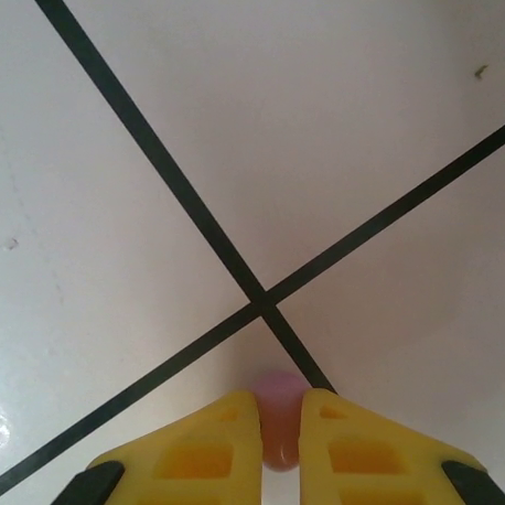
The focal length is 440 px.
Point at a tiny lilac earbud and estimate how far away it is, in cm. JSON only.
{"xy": [279, 404], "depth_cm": 9.8}
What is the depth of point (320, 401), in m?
0.08
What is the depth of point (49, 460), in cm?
9.4
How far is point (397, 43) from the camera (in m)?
0.09
